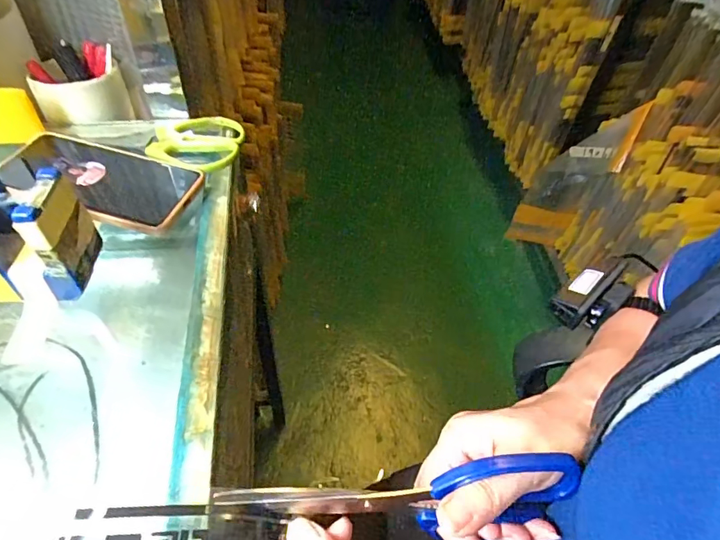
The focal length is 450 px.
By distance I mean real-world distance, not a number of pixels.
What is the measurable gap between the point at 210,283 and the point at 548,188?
0.887m

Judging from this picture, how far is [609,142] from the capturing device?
922 mm

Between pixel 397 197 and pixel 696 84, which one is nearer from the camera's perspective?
pixel 696 84

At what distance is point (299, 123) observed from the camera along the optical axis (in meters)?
1.247

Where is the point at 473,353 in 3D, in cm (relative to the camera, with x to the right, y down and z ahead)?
(28.8, 21.1, 115.9)

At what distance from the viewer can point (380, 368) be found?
111.3 centimetres

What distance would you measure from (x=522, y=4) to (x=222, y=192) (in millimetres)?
1203

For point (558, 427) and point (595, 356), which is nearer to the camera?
point (558, 427)

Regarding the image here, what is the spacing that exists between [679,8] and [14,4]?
99.5cm

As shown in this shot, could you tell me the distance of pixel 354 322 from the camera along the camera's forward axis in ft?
3.951

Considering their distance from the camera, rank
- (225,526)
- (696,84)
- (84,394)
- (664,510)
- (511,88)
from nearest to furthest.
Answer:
(664,510), (225,526), (84,394), (696,84), (511,88)

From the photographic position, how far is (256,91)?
98.7cm

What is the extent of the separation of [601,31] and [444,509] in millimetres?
1116

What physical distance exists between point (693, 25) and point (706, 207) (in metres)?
0.328

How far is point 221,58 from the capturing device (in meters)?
0.523

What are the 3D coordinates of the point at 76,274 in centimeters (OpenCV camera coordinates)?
(-18.2, 0.3, 28.7)

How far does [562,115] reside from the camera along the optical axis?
1125 mm

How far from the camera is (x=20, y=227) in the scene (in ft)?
0.822

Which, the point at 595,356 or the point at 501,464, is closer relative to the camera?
the point at 501,464

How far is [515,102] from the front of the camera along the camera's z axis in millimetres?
1337

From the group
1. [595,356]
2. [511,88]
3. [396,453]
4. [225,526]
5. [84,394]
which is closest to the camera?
[225,526]

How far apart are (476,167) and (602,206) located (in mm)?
581

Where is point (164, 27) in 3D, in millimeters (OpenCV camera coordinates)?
(-173, -215, 397)
